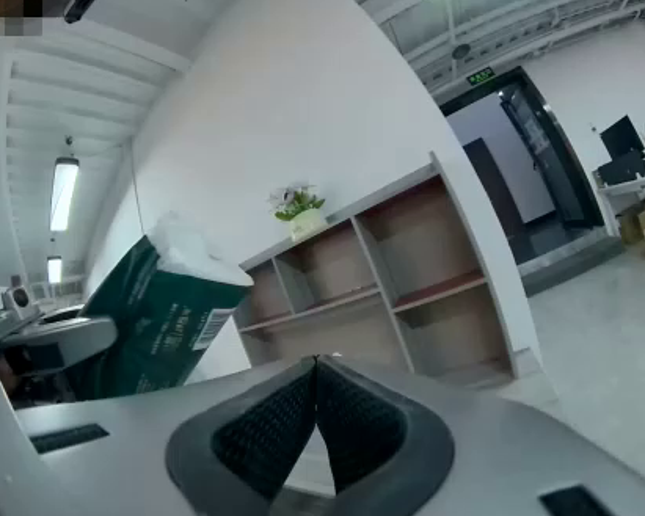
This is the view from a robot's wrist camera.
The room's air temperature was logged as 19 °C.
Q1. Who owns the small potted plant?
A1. I can't tell from the photo who owns it.

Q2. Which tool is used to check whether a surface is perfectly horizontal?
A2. A spirit level

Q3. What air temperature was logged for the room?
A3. 19 °C

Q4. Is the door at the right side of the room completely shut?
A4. No, the door is standing open.

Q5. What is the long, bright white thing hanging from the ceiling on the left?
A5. A ceiling light

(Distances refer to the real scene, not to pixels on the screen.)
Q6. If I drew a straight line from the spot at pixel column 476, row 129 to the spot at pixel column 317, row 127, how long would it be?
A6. ~127.6 inches

